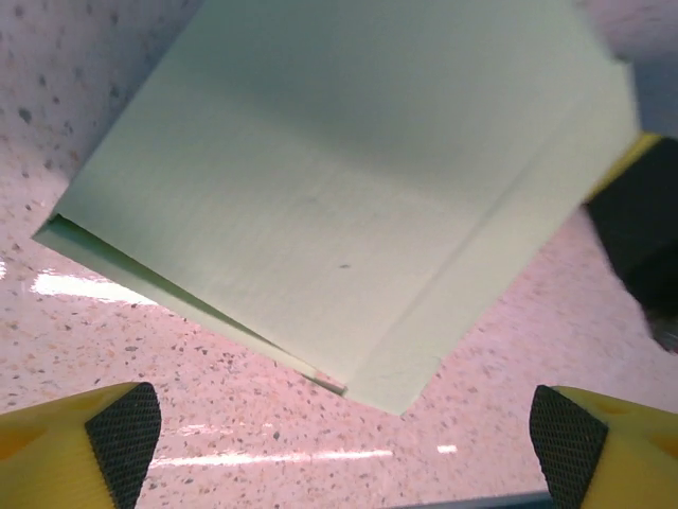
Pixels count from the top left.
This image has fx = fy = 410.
Tell me the distance from the viewpoint to the box at <339, 181>. About 11.4 cm
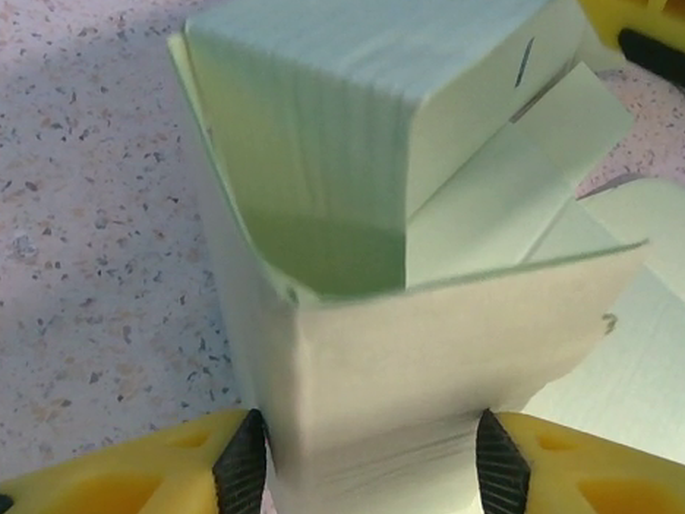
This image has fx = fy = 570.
Tell me the distance from the viewpoint to the paper box at <409, 321>. About 6.3 cm
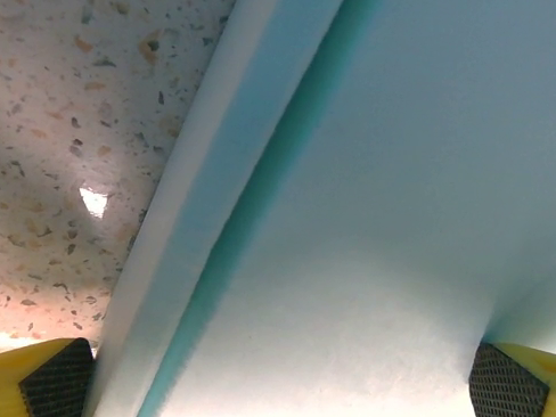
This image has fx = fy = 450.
Tell me the distance from the viewpoint to the paper box at <401, 213>. About 6.9 cm
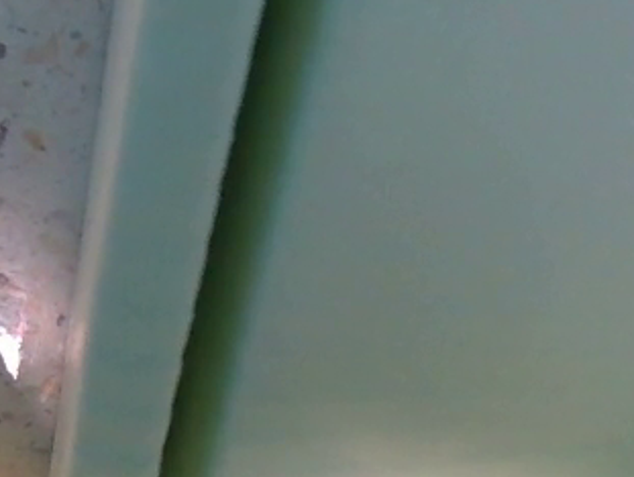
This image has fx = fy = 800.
Tell me the distance from the viewpoint to point <490, 335>. About 9.4 cm
